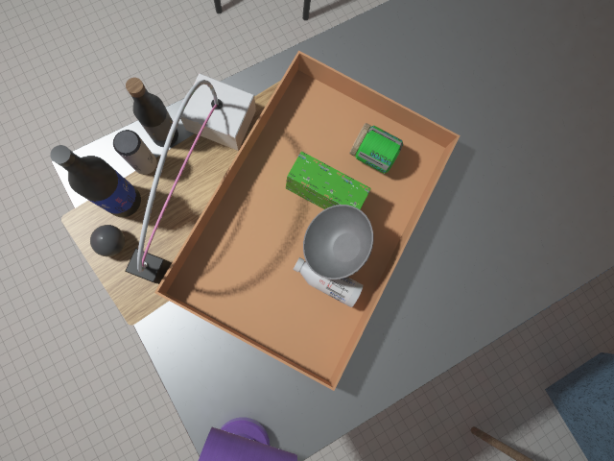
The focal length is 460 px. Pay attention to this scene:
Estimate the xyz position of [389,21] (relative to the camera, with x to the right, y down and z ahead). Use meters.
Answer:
(0.200, -0.510, 1.129)

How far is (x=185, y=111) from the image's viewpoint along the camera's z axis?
0.967 metres

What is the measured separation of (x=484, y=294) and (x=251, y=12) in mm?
1624

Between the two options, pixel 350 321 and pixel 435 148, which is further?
pixel 435 148

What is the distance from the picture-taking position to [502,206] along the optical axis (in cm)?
106.6

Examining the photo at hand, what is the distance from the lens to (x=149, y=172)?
1.012 meters

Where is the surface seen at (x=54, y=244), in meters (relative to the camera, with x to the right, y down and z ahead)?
(-0.988, 0.054, 1.805)

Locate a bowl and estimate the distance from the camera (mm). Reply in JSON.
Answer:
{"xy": [338, 242], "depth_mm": 974}

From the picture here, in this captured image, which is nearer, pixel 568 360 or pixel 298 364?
pixel 298 364

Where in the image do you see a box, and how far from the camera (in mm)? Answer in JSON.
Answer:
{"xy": [324, 183], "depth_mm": 950}

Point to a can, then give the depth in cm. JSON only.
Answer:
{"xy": [134, 152], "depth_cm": 89.5}

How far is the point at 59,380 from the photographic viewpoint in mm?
1721

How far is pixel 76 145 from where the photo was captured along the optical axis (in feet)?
6.164

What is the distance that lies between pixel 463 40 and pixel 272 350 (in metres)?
0.865

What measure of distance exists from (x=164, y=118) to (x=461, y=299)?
2.422ft

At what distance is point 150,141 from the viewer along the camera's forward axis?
1036 mm

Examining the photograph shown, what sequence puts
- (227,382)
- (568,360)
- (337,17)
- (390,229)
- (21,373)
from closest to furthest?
(227,382), (390,229), (21,373), (568,360), (337,17)

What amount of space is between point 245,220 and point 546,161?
72.1 centimetres

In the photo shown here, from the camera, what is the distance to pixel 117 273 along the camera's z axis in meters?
0.981

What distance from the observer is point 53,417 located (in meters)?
1.698

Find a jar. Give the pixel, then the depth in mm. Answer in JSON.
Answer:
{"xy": [376, 148], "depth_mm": 982}
